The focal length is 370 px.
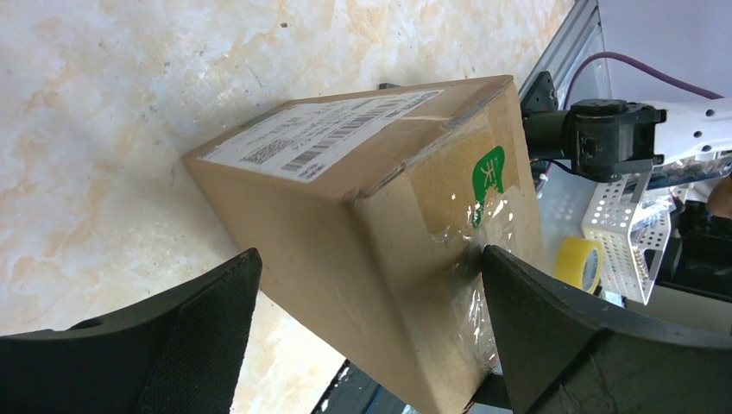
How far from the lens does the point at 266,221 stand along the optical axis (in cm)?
17.2

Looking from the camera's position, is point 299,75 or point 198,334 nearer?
point 198,334

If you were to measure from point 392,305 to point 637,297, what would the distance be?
2.854 feet

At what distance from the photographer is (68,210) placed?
20.0 cm

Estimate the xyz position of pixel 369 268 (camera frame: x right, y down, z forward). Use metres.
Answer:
(-0.001, 0.019, 0.116)

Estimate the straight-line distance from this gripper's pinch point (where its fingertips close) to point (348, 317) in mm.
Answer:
30

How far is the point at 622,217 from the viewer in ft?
2.21

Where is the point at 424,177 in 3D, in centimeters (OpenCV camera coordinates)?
(1.6, -0.9, 11.7)

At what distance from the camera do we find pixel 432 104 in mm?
149

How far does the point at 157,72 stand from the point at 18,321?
0.504 feet

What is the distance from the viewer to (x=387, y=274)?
115 millimetres

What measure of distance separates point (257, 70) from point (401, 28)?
15.3 centimetres

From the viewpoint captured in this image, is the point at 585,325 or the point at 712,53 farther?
the point at 712,53

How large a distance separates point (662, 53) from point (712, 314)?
4.33m

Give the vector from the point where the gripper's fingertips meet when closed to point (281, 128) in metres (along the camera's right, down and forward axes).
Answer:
(-0.050, -0.063, 0.057)

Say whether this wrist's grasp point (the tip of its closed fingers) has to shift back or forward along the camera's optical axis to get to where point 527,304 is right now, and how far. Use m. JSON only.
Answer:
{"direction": "back", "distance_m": 0.045}

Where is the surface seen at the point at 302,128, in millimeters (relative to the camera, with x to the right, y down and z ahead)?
(-35, -40, 189)

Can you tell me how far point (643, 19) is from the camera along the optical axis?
0.60m

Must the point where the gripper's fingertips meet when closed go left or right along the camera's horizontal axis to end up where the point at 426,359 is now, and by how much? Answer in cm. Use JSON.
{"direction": "right", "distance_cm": 2.0}

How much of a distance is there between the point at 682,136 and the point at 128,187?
1.632ft

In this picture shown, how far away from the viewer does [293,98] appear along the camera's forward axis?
0.919 feet

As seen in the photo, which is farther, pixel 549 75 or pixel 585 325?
pixel 549 75

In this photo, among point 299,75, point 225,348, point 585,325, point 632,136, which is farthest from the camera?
point 632,136

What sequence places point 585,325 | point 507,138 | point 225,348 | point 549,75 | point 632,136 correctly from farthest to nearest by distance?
point 549,75
point 632,136
point 507,138
point 225,348
point 585,325

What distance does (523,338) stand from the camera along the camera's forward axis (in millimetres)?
107

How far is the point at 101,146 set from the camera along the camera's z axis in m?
0.21

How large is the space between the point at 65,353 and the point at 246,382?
0.881 feet
